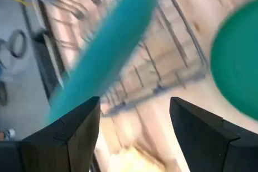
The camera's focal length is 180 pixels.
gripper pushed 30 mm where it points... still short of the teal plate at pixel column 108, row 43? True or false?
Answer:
True.
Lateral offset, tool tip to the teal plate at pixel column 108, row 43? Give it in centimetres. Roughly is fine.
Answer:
2 cm left.
